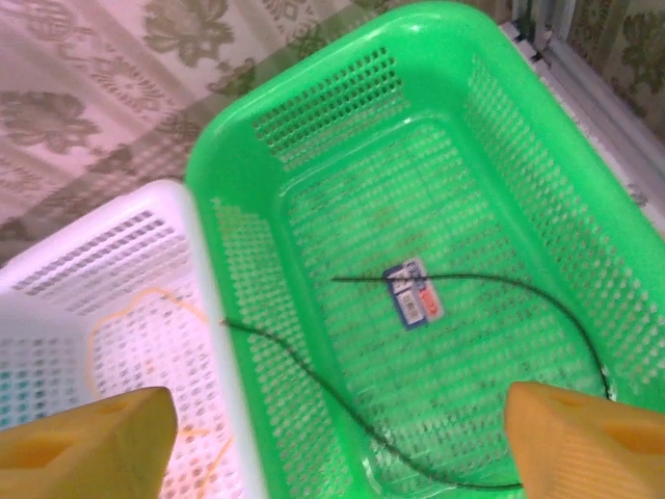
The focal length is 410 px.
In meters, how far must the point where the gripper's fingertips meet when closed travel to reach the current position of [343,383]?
0.26

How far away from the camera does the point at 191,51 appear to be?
0.32 meters

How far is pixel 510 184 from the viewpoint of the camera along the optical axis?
12.66 inches

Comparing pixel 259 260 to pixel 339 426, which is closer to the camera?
pixel 339 426

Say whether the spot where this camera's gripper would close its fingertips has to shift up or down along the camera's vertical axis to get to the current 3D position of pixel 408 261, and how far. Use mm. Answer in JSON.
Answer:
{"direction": "up", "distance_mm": 25}

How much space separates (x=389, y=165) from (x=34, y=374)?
15.47 inches

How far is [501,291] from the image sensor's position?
316 mm

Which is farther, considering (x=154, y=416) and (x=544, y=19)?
(x=544, y=19)

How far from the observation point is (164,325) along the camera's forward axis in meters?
0.41

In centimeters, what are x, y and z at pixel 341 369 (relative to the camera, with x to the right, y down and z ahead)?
(0.5, 10.2, 34.3)

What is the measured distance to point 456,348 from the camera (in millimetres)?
317

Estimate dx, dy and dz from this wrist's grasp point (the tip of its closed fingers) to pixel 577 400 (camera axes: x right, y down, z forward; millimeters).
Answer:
(46, -6, -15)

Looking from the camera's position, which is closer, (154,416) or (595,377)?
(154,416)

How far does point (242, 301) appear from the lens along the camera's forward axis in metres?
0.30

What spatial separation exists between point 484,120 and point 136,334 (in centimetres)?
39.3

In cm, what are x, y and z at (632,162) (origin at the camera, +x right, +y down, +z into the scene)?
(26.1, -7.6, 35.3)

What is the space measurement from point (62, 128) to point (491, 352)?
0.39 m

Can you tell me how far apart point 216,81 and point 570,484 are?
36.8cm

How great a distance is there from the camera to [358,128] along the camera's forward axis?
0.39 meters

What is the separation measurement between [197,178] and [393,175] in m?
0.17

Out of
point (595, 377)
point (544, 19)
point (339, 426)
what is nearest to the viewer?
point (595, 377)

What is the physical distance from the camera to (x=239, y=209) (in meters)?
0.36

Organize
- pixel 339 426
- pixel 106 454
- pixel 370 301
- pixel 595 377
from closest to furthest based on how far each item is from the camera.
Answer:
pixel 106 454, pixel 595 377, pixel 339 426, pixel 370 301

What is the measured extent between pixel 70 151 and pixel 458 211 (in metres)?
0.34

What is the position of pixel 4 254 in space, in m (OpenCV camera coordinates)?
(-0.359, 0.005, 0.435)

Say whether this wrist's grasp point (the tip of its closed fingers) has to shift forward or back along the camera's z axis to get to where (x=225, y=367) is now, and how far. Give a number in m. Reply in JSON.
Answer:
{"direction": "forward", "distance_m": 0.172}

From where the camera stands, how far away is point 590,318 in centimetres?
28.1
